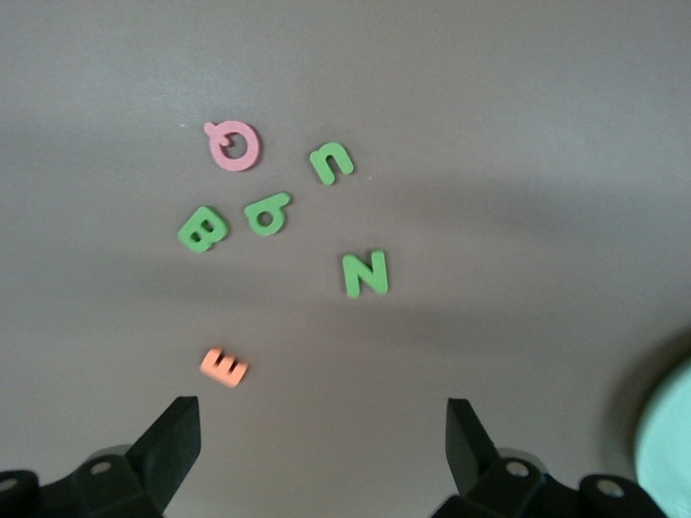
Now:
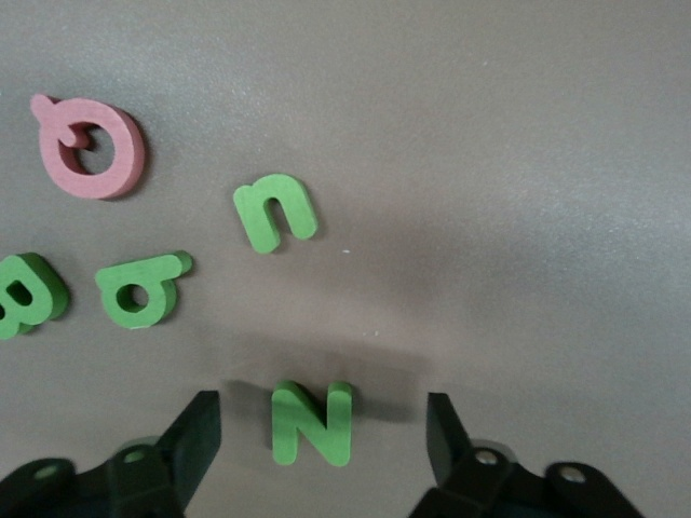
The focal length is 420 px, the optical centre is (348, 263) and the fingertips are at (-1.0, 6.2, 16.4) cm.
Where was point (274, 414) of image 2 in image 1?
[345, 270]
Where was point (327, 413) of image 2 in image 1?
[372, 264]
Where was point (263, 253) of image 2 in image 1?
[328, 184]
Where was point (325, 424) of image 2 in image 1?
[372, 270]
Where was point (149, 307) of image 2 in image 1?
[273, 222]
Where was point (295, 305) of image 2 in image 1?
[346, 212]
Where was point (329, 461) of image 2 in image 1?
[376, 290]
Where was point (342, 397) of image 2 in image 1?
[379, 254]
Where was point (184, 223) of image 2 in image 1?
[284, 176]
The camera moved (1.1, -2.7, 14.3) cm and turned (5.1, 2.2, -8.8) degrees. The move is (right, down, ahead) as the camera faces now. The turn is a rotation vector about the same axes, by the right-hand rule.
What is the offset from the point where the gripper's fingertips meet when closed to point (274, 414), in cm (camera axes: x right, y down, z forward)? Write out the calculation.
Same point in image 1: (345, 270)
Lens distortion: small
Corrected for the turn = (345, 270) rotated by (-5.1, -2.2, 8.8) degrees = (325, 306)
Parallax in y = 306 - 414 = -108 px
Pixels from centre = 306 - 263 = 43 px
Depth = (focal length * move down - pixels from centre * move ahead) / parallax = (420 * (-2.7) - 43 * 14.3) / (-108) = (-1134 - 614.9) / (-108) = -1748.9 / (-108) = 16.2 cm
Right of the camera = (x - centre x) * depth / focal length = (274 - 348) * 16.2 / 420 = -2.9 cm
Down from the camera = (y - centre y) * depth / focal length = (414 - 263) * 16.2 / 420 = 5.8 cm
Offset = (right, down, depth) - fingertips = (-2.9, 5.8, 16.2) - (-1.0, 6.2, 16.4) = (-1.9, -0.4, -0.2) cm
Between the fingers? yes
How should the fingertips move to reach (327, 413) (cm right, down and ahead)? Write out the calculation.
Same point in image 1: (372, 264)
Lens distortion: small
Corrected for the turn = (372, 264) rotated by (-5.1, -2.2, 8.8) degrees = (353, 304)
Parallax in y = 304 - 413 = -109 px
Pixels from centre = 304 - 263 = 41 px
Depth = (focal length * move down - pixels from centre * move ahead) / parallax = (420 * (-2.7) - 41 * 14.3) / (-109) = (-1134 - 586.3) / (-109) = -1720.3 / (-109) = 15.8 cm
Right of the camera = (x - centre x) * depth / focal length = (327 - 348) * 15.8 / 420 = -0.8 cm
Down from the camera = (y - centre y) * depth / focal length = (413 - 263) * 15.8 / 420 = 5.6 cm
Offset = (right, down, depth) - fingertips = (-0.8, 5.6, 15.8) - (-1.0, 6.2, 16.4) = (0.2, -0.6, -0.6) cm
Between the fingers? yes
